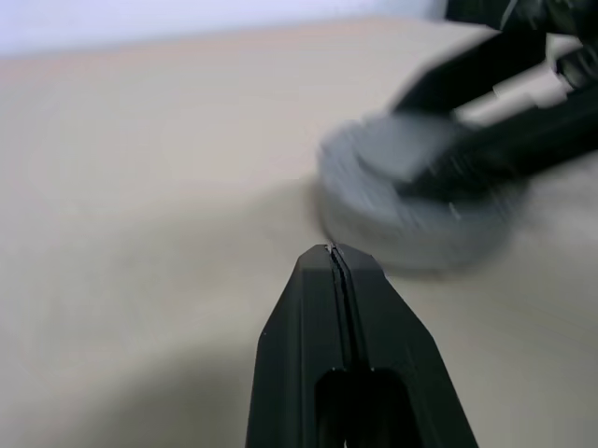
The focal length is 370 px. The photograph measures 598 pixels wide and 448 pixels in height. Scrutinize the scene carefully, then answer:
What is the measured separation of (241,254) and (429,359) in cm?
11.5

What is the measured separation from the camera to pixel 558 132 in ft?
0.374

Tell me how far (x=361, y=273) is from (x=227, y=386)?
0.066 m

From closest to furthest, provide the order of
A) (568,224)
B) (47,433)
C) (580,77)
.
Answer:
(47,433) < (580,77) < (568,224)

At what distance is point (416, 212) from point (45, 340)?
145 millimetres

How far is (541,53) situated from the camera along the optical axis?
0.518 ft

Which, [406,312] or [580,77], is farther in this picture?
[580,77]

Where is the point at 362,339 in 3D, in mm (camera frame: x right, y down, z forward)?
(11, 19, 62)

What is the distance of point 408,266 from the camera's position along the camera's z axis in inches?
6.10

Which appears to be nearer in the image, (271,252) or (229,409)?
(229,409)

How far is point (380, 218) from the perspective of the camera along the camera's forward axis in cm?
14.4

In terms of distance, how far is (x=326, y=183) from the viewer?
0.527 ft

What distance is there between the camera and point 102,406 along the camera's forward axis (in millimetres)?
111

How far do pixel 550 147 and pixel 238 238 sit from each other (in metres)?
0.128

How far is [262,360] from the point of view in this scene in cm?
6.2

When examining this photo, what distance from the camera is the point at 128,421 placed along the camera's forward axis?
107mm

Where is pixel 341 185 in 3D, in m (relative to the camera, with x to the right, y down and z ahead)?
(0.018, -0.017, 0.158)

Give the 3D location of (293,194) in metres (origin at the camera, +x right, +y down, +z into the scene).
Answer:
(-0.003, -0.017, 0.207)

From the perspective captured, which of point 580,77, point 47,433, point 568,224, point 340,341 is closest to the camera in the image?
point 340,341

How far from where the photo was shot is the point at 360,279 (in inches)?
2.91

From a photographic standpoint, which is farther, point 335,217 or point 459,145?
point 335,217

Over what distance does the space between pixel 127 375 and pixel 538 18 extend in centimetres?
20.4
